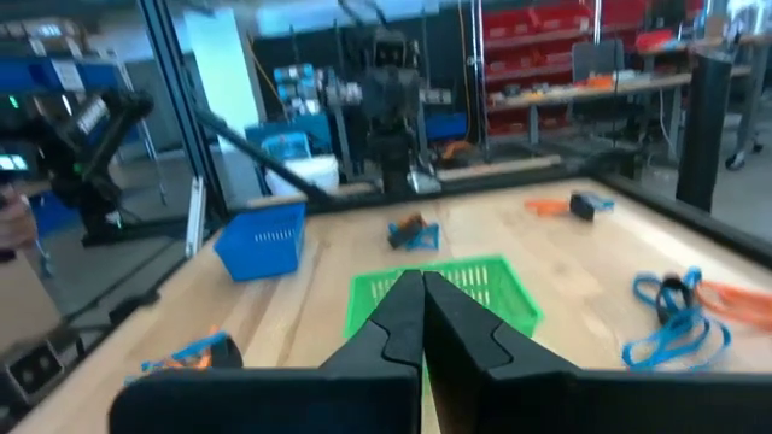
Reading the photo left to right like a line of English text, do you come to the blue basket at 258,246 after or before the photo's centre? Before.
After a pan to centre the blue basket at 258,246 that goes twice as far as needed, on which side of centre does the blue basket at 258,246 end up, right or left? Right.
